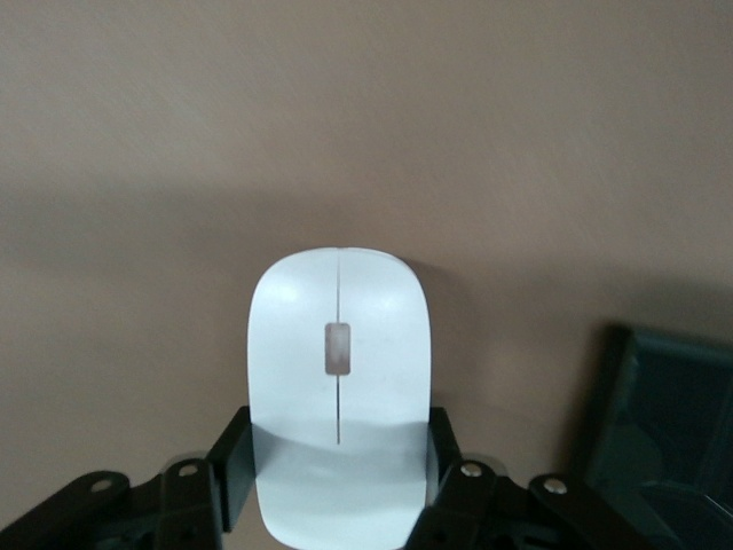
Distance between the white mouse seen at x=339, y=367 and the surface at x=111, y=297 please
9.4 centimeters
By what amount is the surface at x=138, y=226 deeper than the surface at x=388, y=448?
2.3 centimeters
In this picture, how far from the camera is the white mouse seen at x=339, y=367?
13.1 centimeters
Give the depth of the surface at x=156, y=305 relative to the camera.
16.3 centimeters
